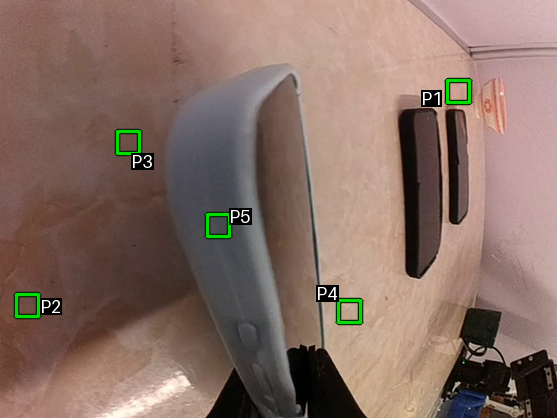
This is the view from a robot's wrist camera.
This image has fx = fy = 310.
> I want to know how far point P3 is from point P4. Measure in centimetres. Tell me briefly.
About 16.7 centimetres, straight-line.
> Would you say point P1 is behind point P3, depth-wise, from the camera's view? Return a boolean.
true
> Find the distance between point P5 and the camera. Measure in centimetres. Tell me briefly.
It's 5.5 centimetres away.
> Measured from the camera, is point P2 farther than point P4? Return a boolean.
false
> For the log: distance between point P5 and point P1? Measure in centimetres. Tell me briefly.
Somewhere around 47.0 centimetres.
